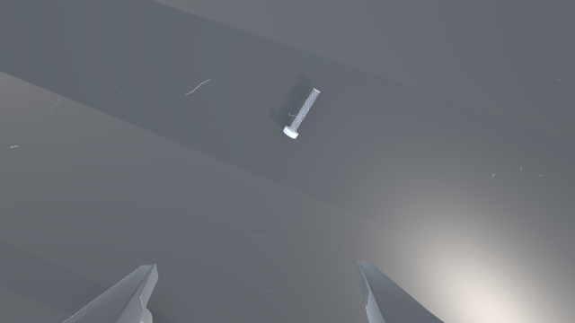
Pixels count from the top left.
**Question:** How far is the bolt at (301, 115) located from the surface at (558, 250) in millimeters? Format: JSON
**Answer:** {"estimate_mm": 301}

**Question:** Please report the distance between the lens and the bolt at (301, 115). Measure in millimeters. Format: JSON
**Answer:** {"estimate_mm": 256}

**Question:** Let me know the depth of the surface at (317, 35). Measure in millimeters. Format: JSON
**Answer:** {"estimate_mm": 245}

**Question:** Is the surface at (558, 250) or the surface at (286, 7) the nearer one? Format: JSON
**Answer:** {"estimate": "surface at (286, 7)"}

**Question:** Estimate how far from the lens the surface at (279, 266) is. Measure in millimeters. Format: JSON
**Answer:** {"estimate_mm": 317}

